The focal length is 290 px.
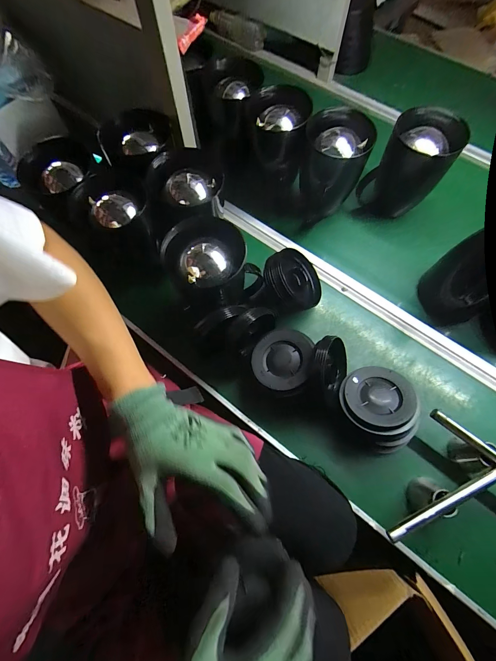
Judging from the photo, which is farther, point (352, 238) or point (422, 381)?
point (352, 238)

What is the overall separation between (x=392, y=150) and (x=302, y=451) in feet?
1.97

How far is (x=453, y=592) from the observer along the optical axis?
1.459 ft

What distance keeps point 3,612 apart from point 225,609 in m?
0.15

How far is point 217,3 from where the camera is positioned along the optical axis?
867 mm

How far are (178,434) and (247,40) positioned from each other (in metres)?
1.21

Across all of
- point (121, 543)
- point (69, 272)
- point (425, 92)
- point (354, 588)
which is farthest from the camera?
point (425, 92)

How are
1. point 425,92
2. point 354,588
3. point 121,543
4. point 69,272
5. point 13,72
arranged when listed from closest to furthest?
1. point 69,272
2. point 121,543
3. point 354,588
4. point 13,72
5. point 425,92

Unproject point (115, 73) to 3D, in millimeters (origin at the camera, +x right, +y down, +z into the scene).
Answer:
(-311, -606, 691)

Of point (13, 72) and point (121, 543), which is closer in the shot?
point (121, 543)

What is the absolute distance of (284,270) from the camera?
57.6 cm

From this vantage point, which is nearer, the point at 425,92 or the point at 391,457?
the point at 391,457

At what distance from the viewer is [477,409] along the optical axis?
54.7 cm

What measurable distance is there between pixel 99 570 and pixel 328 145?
2.532 feet

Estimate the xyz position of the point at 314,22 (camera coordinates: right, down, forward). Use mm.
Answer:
(187, -873, 832)

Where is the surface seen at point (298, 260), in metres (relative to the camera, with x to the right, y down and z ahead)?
(0.099, -0.137, 0.574)

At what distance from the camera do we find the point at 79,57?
694 millimetres

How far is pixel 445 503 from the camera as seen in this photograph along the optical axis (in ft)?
1.42

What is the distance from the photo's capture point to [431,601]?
0.43 metres

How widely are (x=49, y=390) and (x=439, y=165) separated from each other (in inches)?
27.72

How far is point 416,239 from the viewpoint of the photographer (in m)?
0.69

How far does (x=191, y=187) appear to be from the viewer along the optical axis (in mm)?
521

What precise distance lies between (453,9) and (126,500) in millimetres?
2957
